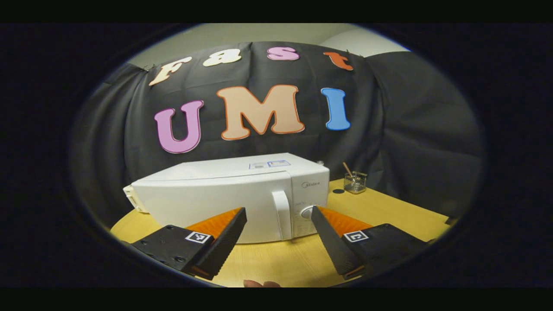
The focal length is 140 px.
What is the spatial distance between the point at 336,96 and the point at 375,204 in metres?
0.62

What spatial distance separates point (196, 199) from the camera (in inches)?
7.88

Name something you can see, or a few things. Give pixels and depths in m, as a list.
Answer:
- control knob (306, 211): 0.242 m

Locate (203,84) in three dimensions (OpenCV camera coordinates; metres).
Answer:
(-0.347, -0.401, 0.491)

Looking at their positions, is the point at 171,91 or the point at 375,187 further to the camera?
the point at 375,187

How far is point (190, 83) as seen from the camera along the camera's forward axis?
1.555 ft

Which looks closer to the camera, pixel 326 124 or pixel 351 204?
pixel 351 204

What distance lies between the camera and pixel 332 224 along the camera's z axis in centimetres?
8.8

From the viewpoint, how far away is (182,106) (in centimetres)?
49.4

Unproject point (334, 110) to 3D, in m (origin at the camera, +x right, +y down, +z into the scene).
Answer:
(0.299, -0.285, 0.630)

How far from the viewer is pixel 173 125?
0.51 meters

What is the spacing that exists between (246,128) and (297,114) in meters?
0.24

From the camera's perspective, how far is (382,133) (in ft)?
2.21

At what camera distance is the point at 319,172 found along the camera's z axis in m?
0.23

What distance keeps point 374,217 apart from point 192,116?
85.5cm

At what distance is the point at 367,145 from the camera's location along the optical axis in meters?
0.69

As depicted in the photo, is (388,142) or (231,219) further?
(388,142)

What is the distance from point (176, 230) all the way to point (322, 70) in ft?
2.78
